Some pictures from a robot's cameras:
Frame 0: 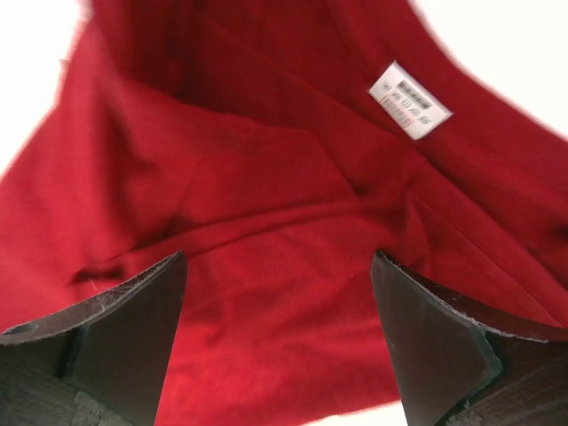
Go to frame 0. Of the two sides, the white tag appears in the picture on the right.
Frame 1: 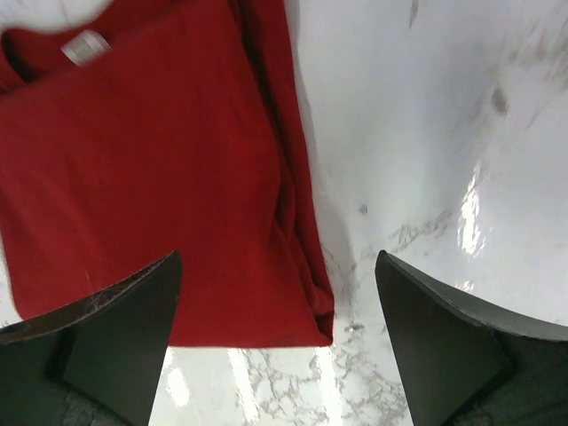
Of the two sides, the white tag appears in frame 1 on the left.
